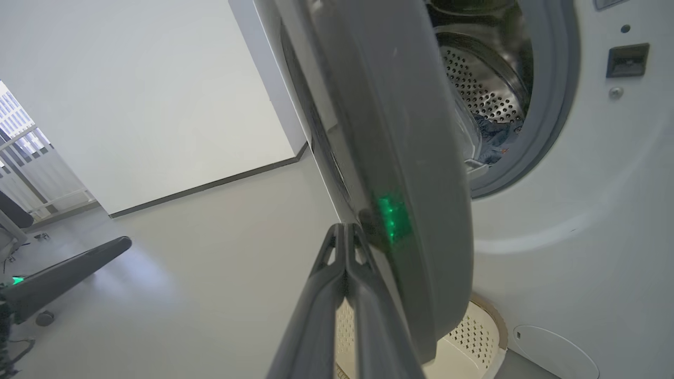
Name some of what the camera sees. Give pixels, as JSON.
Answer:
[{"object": "shiny steel drum", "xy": [484, 89]}, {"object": "clothes", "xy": [492, 139]}]

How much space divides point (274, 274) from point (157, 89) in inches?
50.33

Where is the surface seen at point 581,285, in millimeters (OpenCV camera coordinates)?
(230, 90, 233)

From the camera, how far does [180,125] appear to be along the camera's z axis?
1.45 m

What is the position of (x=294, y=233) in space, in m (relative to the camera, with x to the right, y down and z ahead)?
(-0.143, 0.150, 0.871)

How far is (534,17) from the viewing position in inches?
6.77

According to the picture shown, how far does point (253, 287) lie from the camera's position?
69.4cm

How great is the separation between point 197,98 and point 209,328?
119.5 cm

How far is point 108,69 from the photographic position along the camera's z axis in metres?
1.30

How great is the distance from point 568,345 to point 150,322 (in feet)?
2.99

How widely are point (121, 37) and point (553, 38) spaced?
1741 millimetres

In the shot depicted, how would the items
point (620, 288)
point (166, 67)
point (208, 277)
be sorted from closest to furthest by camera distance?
point (620, 288)
point (208, 277)
point (166, 67)

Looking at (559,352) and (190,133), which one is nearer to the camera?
(559,352)

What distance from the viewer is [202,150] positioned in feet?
4.96

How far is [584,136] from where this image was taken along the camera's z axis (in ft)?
0.62

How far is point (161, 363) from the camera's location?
0.56 m

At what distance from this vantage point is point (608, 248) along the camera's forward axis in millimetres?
200

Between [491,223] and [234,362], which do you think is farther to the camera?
[234,362]
